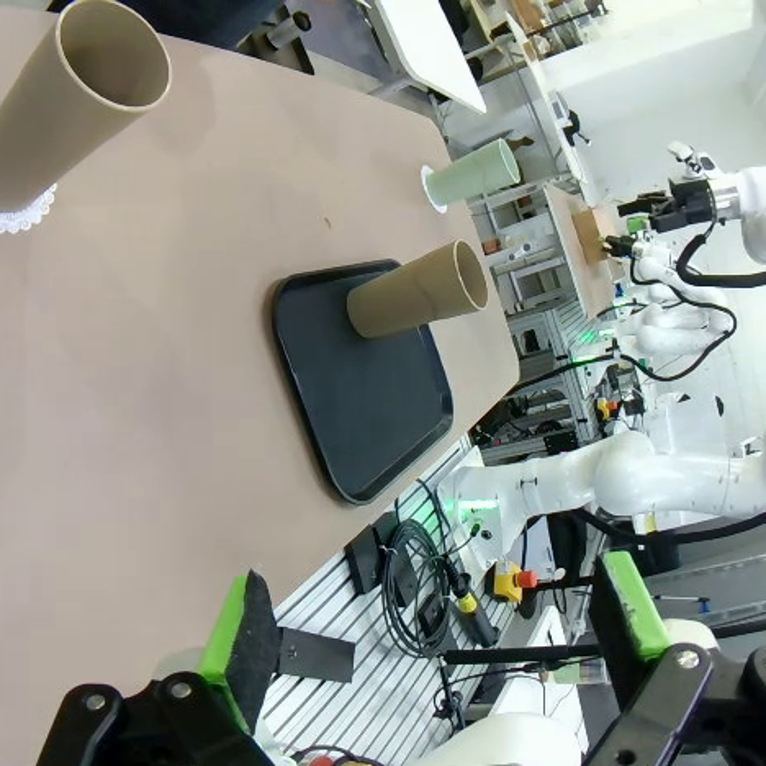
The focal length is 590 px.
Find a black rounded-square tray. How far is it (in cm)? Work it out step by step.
Pixel: (375, 405)
Endpoints: (328, 270), (401, 471)
Apparent size = √((401 − 328)² + (471 − 270)²) = 214 px
Physical size ≈ 26.5 cm
Depth = focal length × physical size / apparent size = 590 × 26.5 / 214 = 73.1 cm
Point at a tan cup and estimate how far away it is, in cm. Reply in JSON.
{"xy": [53, 113], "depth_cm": 27.0}
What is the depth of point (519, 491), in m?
1.115
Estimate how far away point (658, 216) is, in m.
0.890
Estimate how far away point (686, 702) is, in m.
0.078
